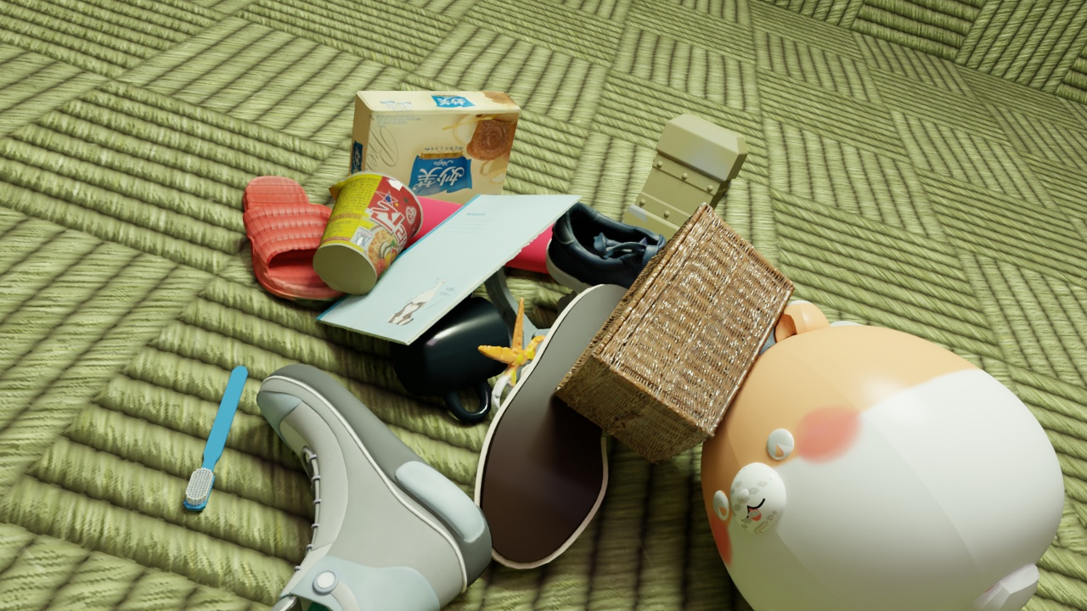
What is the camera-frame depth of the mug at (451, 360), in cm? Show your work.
Edges: (469, 296), (469, 424)
Real span parallel to the image plane ≈ 12.8 cm
Apparent span = 424 − 296 = 128 px
Focal length ≈ 780 px
Distance = focal length × real span ÷ apparent span = 780 × 12.8 ÷ 128 = 78.0 cm
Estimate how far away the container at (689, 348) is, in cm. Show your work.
Edges: (754, 247), (615, 438)
Real span parallel to the image plane ≈ 20.4 cm
Apparent span = √((754 − 615)² + (438 − 247)²) = 236 px
Distance = focal length × real span ÷ apparent span = 780 × 20.4 ÷ 236 = 67.4 cm
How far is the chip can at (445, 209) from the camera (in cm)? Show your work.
Edges: (422, 220), (545, 250)
Real span parallel to the image plane ≈ 15.8 cm
Apparent span = √((545 − 422)² + (250 − 220)²) = 127 px
Distance = focal length × real span ÷ apparent span = 780 × 15.8 ÷ 127 = 97.0 cm
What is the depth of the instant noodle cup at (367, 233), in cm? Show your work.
Edges: (383, 175), (354, 294)
Real span parallel to the image plane ≈ 13.3 cm
Apparent span = √((383 − 354)² + (294 − 175)²) = 122 px
Distance = focal length × real span ÷ apparent span = 780 × 13.3 ÷ 122 = 85.0 cm
